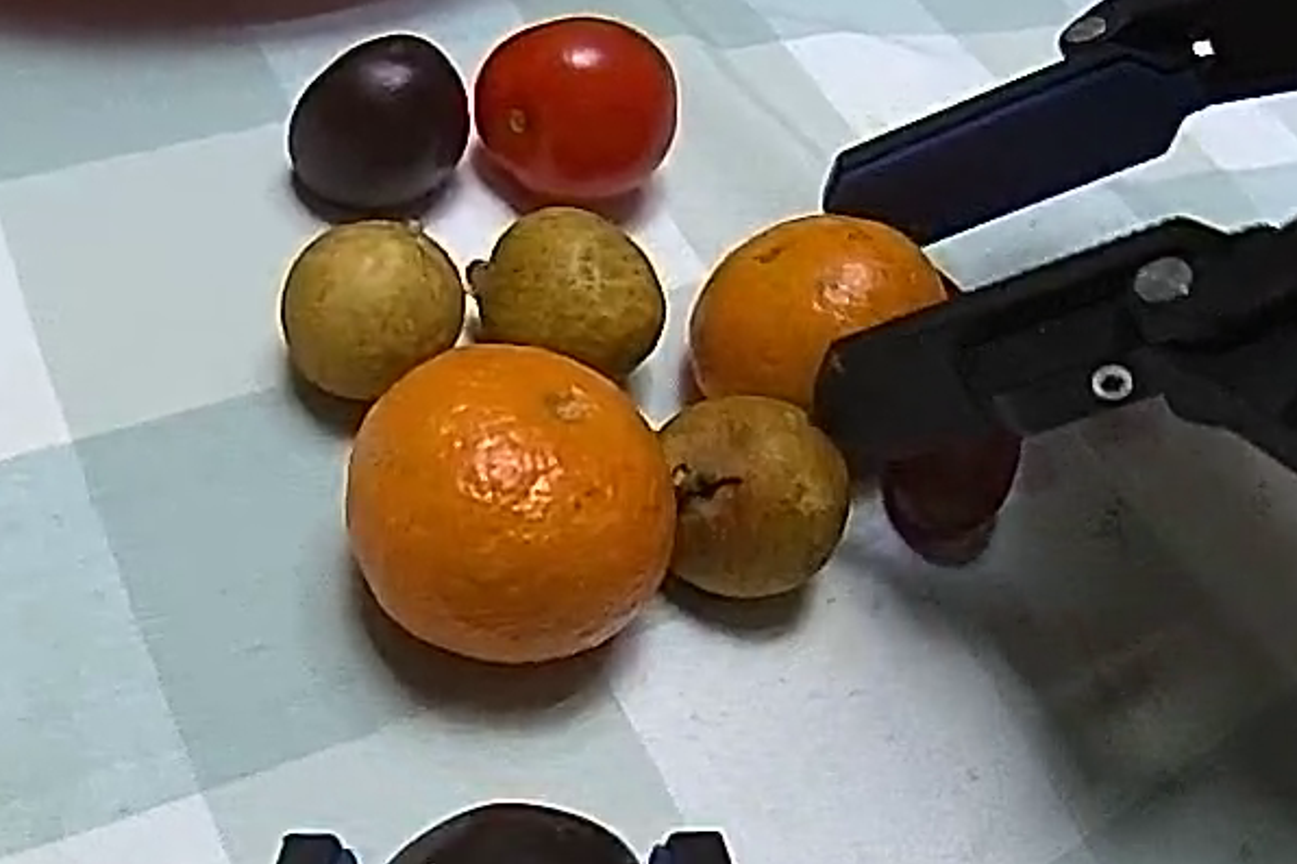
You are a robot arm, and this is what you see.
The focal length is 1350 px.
**Is the large orange at (510, 492) slimmer than 0.07 meters? (yes/no)**
yes

**camera frame: the location of the large orange at (510, 492) relative to the red tomato at (582, 90), as left/right, up/down, forward/back distances? (Unit: m) No need to be exact.**
0.01 left, 0.07 down and 0.05 back

